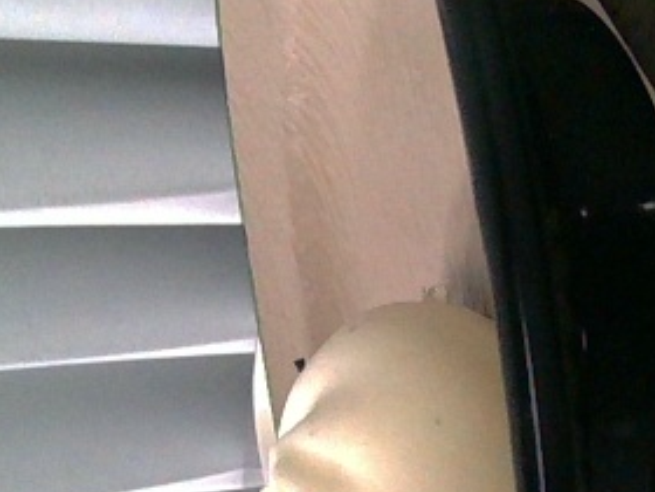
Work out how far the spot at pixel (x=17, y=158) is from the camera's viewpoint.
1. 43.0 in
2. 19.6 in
2
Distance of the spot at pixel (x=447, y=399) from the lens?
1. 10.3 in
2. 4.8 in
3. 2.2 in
2
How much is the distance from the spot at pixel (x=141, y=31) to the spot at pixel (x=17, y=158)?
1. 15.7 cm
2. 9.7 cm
2
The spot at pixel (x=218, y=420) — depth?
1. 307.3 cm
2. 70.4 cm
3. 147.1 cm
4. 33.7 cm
2
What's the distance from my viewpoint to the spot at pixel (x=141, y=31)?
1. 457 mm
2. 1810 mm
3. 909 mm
1
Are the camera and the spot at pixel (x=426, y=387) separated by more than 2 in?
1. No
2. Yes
2
